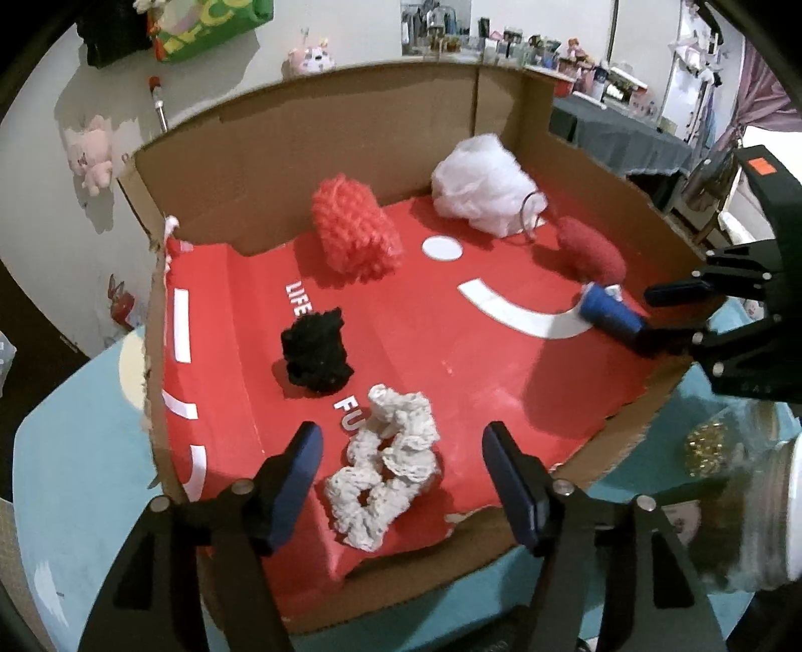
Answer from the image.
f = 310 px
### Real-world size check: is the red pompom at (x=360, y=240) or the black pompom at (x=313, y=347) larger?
the red pompom

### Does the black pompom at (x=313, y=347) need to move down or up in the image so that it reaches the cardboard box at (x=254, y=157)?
up

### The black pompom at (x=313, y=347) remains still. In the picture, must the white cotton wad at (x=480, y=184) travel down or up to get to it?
down

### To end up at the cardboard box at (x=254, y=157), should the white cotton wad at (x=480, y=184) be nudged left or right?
left

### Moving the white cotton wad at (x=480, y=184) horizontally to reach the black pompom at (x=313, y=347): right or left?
left

